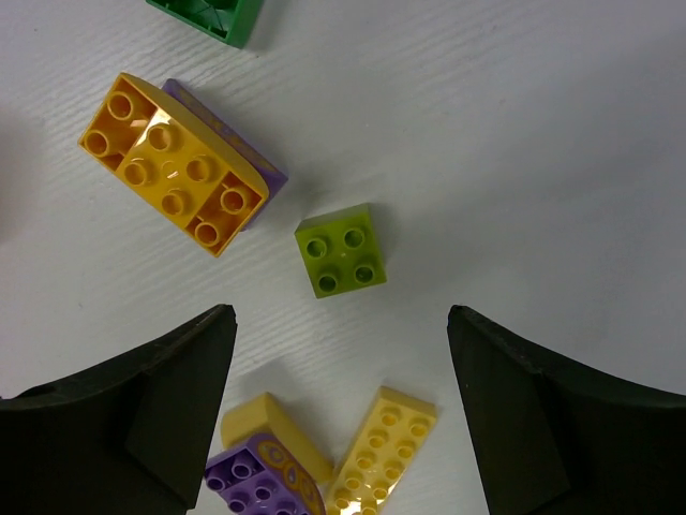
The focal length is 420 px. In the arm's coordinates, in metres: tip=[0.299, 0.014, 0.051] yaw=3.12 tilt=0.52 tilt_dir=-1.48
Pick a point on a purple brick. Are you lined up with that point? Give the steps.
Purple brick: pixel (255, 476)
Going straight down, the gripper lands at: (345, 280)
Offset right in the image ≈ -0.041 m
Offset up in the image ≈ -0.092 m
Image right, in the arm's axes = (cos(yaw), sin(yaw)) = (cos(3.12), sin(3.12)) = (-1.000, 0.022)
Image up, in the arm's axes = (-sin(yaw), cos(yaw)) = (-0.022, -1.000)
Move = offset right * image right + offset up * image up = -0.041 * (-1.000, 0.022) + (-0.092) * (-0.022, -1.000) = (0.043, 0.091) m
Target = tip + move = (0.299, 0.014) + (0.043, 0.091) = (0.342, 0.105) m
Distance to move = sqrt(0.043^2 + 0.091^2) = 0.101 m
Lined up (within 0.02 m)? 0.101 >= 0.02, so no
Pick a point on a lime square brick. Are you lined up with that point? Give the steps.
Lime square brick: pixel (337, 241)
Going straight down, the gripper lands at: (345, 280)
Offset right in the image ≈ -0.002 m
Offset up in the image ≈ 0.017 m
Image right, in the arm's axes = (cos(yaw), sin(yaw)) = (cos(3.12), sin(3.12)) = (-1.000, 0.022)
Image up, in the arm's axes = (-sin(yaw), cos(yaw)) = (-0.022, -1.000)
Move = offset right * image right + offset up * image up = -0.002 * (-1.000, 0.022) + 0.017 * (-0.022, -1.000) = (0.002, -0.017) m
Target = tip + move = (0.299, 0.014) + (0.002, -0.017) = (0.301, -0.003) m
Distance to move = sqrt(0.002^2 + (-0.017)^2) = 0.017 m
Lined up (within 0.02 m)? 0.017 < 0.02, so yes
